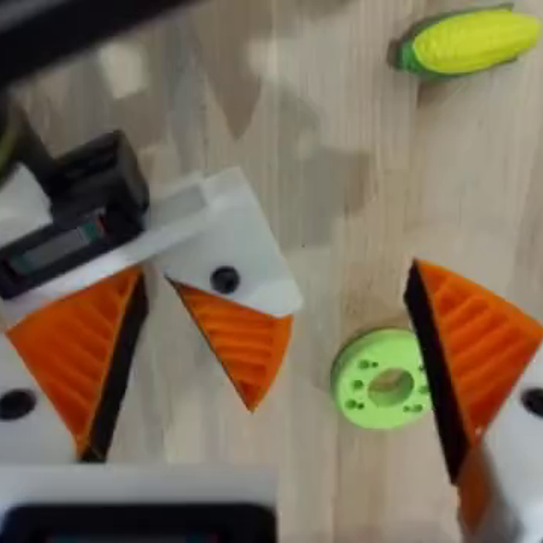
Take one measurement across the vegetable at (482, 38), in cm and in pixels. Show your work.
Real size ≈ 8.8 cm
Edge pixels: (395, 58), (540, 25)
Size in the image = sqrt((540 - 395)^2 + (58 - 25)^2) = 149 px
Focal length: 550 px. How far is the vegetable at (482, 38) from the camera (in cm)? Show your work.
Depth = focal length * real size / size in the image = 550 * 8.8 / 149 = 32.5 cm
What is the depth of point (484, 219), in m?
0.407
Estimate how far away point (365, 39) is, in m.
0.340
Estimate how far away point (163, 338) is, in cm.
41.2
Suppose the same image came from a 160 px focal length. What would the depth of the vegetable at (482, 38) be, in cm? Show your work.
Depth = focal length * real size / size in the image = 160 * 8.8 / 149 = 9.4 cm
